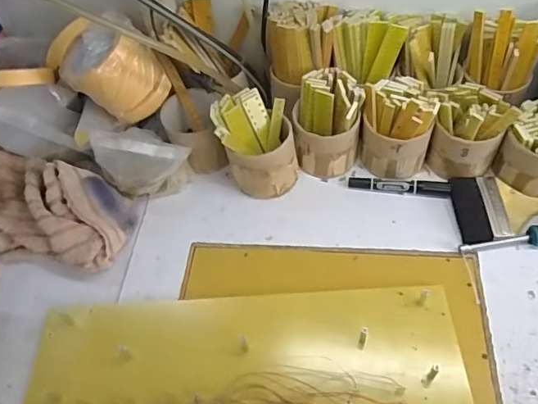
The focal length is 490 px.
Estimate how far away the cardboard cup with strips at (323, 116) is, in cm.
71.1
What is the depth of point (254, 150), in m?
0.645
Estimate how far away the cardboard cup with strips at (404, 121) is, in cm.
69.9
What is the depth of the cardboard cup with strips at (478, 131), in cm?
69.3
